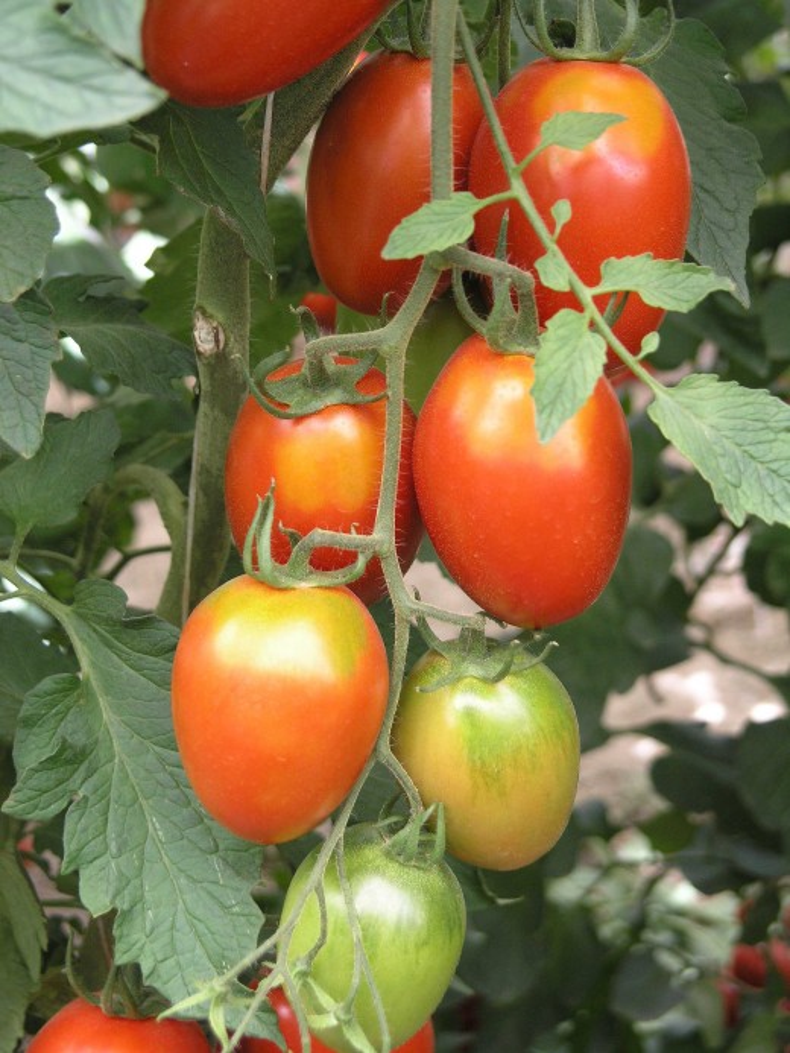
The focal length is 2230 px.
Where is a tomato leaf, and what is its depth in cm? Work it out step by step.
Pixel: (710, 146)
Opposite edges: (685, 18), (743, 301)
Size in pixels = √((743 - 685)² + (301 - 18)²) = 289 px
True size ≈ 7.9 cm
Distance from the camera = focal length × true size / size in pixels = 2230 × 7.9 / 289 = 61.0 cm
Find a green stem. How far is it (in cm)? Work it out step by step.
Pixel: (216, 401)
Opposite edges: (183, 617), (216, 213)
Size in pixels = √((216 - 183)² + (617 - 213)²) = 405 px
True size ≈ 10.9 cm
Distance from the camera = focal length × true size / size in pixels = 2230 × 10.9 / 405 = 60.0 cm
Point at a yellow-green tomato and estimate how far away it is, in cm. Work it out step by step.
Pixel: (491, 758)
Opposite edges: (432, 652), (543, 854)
Size in pixels = √((543 - 432)² + (854 - 652)²) = 230 px
True size ≈ 5.5 cm
Distance from the camera = focal length × true size / size in pixels = 2230 × 5.5 / 230 = 53.3 cm
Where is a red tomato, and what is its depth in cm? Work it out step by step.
Pixel: (588, 178)
Opposite edges: (558, 63), (637, 348)
Size in pixels = √((637 - 558)² + (348 - 63)²) = 296 px
True size ≈ 7.1 cm
Distance from the camera = focal length × true size / size in pixels = 2230 × 7.1 / 296 = 53.5 cm
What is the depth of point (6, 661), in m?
0.660
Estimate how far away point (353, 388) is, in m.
0.550
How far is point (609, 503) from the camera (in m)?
0.520
